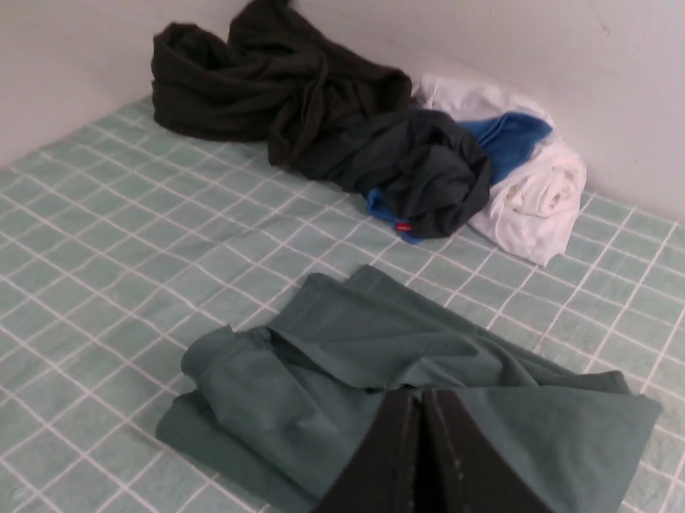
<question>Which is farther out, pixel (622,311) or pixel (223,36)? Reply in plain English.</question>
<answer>Looks like pixel (223,36).</answer>
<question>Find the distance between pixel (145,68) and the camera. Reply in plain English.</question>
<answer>Close to 107.8 centimetres.</answer>
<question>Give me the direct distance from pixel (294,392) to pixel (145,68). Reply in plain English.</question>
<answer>Best guess: 74.5 centimetres.</answer>
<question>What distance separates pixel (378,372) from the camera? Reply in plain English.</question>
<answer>Approximately 54.1 centimetres.</answer>
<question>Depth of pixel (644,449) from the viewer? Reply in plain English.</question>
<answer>46.9 centimetres.</answer>
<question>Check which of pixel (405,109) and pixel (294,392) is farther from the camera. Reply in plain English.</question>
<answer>Pixel (405,109) is the farther one.</answer>
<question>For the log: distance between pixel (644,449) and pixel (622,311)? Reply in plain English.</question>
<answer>About 17.4 centimetres.</answer>
